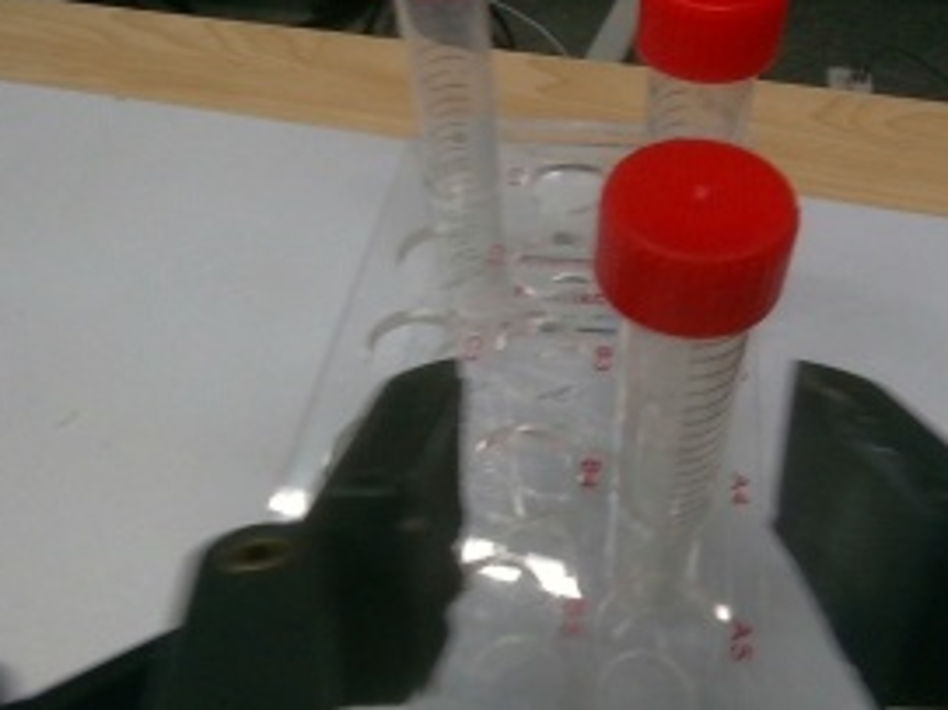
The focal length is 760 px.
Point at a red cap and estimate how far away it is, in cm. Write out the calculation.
Pixel: (701, 215)
Endpoints: (685, 337), (707, 142)
Span in the image = √((707 - 685)² + (337 - 142)²) = 196 px
Physical span ≈ 2.1 cm
Distance = focal length · physical span / span in the image = 760 · 2.1 / 196 = 8.1 cm
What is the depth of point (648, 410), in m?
0.10
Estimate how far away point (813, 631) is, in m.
0.17
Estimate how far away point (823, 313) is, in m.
0.23
